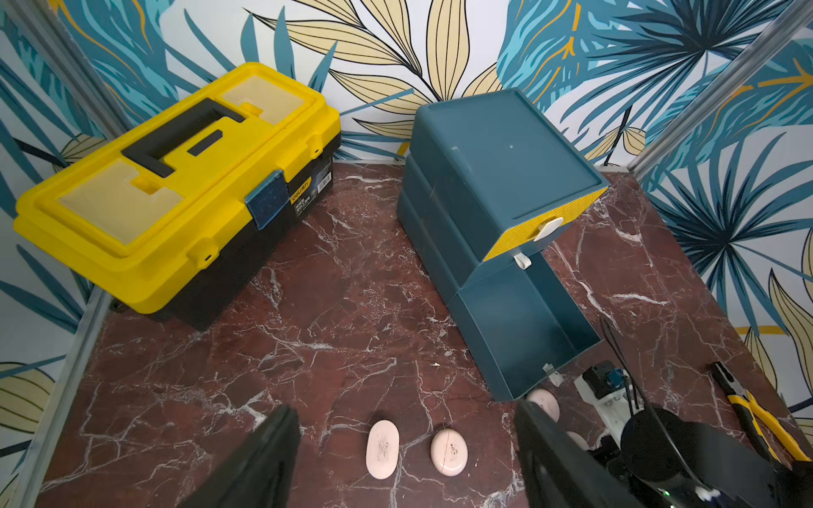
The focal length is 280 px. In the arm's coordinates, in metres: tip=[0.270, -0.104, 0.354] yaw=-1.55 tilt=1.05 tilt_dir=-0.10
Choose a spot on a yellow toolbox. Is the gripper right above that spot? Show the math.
Yellow toolbox: pixel (175, 193)
Where the gripper would land: (352, 437)
Offset right in the picture ≈ -0.222 m
Offset up in the picture ≈ 0.210 m
Picture right, in the arm's axes = (cos(yaw), sin(yaw)) = (cos(-1.55), sin(-1.55)) = (0.021, -1.000)
Picture up, in the arm's axes = (-sin(yaw), cos(yaw)) = (1.000, 0.021)
Move = offset right · picture right + offset up · picture up = -0.222 · (0.021, -1.000) + 0.210 · (1.000, 0.021) = (0.205, 0.226) m
New position = tip + move = (0.270, -0.104) + (0.205, 0.226) = (0.475, 0.122) m
Distance to move = √(0.205² + 0.226²) = 0.305 m
Lined up (within 0.02 m)? 0.305 ≥ 0.02, so no
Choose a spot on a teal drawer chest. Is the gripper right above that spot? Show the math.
Teal drawer chest: pixel (496, 175)
Where the gripper would land: (352, 437)
Offset right in the picture ≈ 0.135 m
Offset up in the picture ≈ 0.249 m
Picture right, in the arm's axes = (cos(yaw), sin(yaw)) = (cos(-1.55), sin(-1.55)) = (0.021, -1.000)
Picture up, in the arm's axes = (-sin(yaw), cos(yaw)) = (1.000, 0.021)
Move = offset right · picture right + offset up · picture up = 0.135 · (0.021, -1.000) + 0.249 · (1.000, 0.021) = (0.252, -0.130) m
New position = tip + move = (0.270, -0.104) + (0.252, -0.130) = (0.522, -0.234) m
Distance to move = √(0.252² + (-0.130)²) = 0.284 m
Lined up (within 0.02 m)? 0.284 ≥ 0.02, so no
